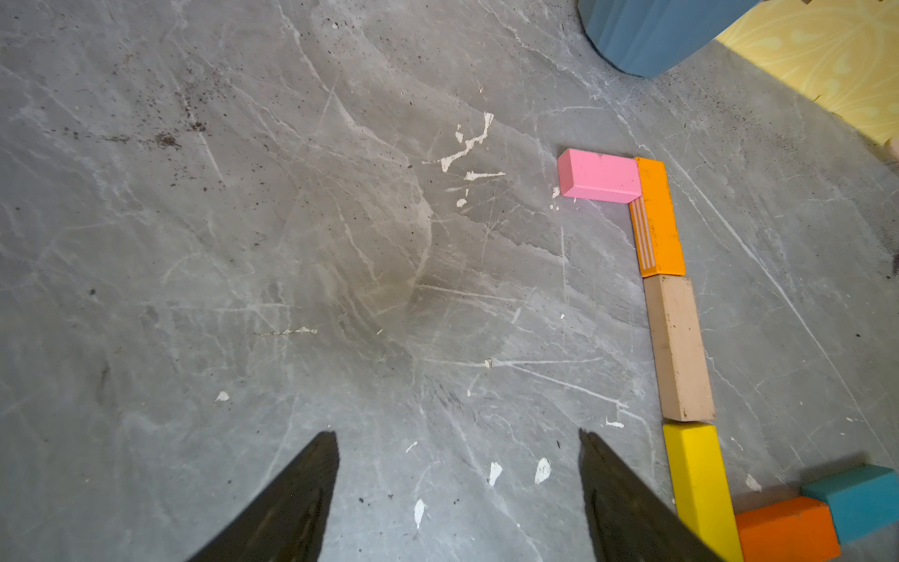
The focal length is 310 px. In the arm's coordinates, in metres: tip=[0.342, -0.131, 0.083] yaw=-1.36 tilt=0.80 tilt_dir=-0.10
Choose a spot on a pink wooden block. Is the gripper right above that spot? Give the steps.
Pink wooden block: pixel (594, 176)
Where the gripper would land: (408, 415)
Offset right in the image ≈ 0.124 m
Offset up in the image ≈ 0.143 m
Image right, in the arm's axes = (cos(yaw), sin(yaw)) = (cos(-1.36), sin(-1.36)) = (0.209, -0.978)
Image up, in the arm's axes = (-sin(yaw), cos(yaw)) = (0.978, 0.209)
Move = offset right · image right + offset up · image up = 0.124 · (0.209, -0.978) + 0.143 · (0.978, 0.209) = (0.166, -0.091) m
Target = tip + move = (0.342, -0.131) + (0.166, -0.091) = (0.508, -0.222) m
Distance to move = √(0.166² + (-0.091)²) = 0.189 m
Lined up (within 0.02 m)? 0.189 ≥ 0.02, so no
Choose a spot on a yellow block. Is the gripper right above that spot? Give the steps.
Yellow block: pixel (691, 439)
Where the gripper would land: (408, 415)
Offset right in the image ≈ 0.175 m
Offset up in the image ≈ -0.019 m
Image right, in the arm's axes = (cos(yaw), sin(yaw)) = (cos(-1.36), sin(-1.36)) = (0.209, -0.978)
Image up, in the arm's axes = (-sin(yaw), cos(yaw)) = (0.978, 0.209)
Move = offset right · image right + offset up · image up = 0.175 · (0.209, -0.978) + (-0.019) · (0.978, 0.209) = (0.018, -0.175) m
Target = tip + move = (0.342, -0.131) + (0.018, -0.175) = (0.360, -0.306) m
Distance to move = √(0.018² + (-0.175)²) = 0.176 m
Lined up (within 0.02 m)? 0.176 ≥ 0.02, so no
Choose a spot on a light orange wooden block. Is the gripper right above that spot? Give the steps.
Light orange wooden block: pixel (681, 371)
Where the gripper would land: (408, 415)
Offset right in the image ≈ 0.176 m
Offset up in the image ≈ 0.020 m
Image right, in the arm's axes = (cos(yaw), sin(yaw)) = (cos(-1.36), sin(-1.36)) = (0.209, -0.978)
Image up, in the arm's axes = (-sin(yaw), cos(yaw)) = (0.978, 0.209)
Move = offset right · image right + offset up · image up = 0.176 · (0.209, -0.978) + 0.020 · (0.978, 0.209) = (0.056, -0.168) m
Target = tip + move = (0.342, -0.131) + (0.056, -0.168) = (0.398, -0.299) m
Distance to move = √(0.056² + (-0.168)²) = 0.177 m
Lined up (within 0.02 m)? 0.177 ≥ 0.02, so no
